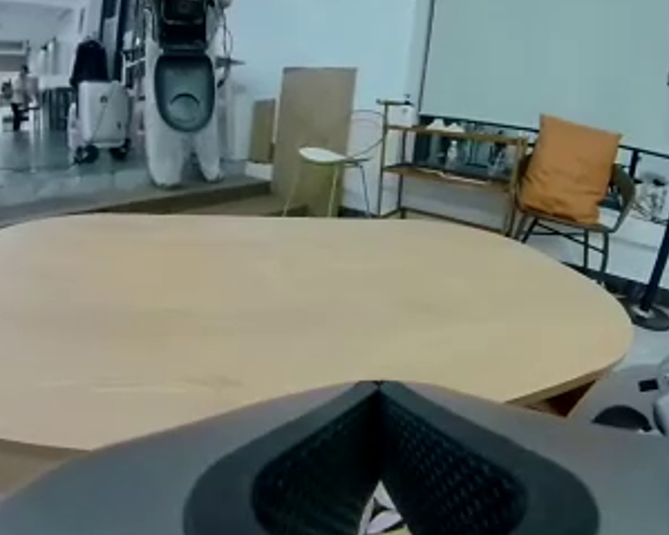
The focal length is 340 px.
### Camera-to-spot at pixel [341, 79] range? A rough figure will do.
1.9m

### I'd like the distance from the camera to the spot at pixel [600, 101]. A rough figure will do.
1.3m

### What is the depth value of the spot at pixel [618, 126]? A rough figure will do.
1.3m

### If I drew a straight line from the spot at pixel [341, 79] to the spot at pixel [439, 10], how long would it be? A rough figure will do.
0.8m

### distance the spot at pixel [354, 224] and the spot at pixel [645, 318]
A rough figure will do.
1.5m

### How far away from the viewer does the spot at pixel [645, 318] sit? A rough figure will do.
1.2m

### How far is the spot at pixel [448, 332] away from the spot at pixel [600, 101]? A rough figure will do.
1.8m

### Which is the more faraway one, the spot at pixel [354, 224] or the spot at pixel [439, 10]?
the spot at pixel [439, 10]

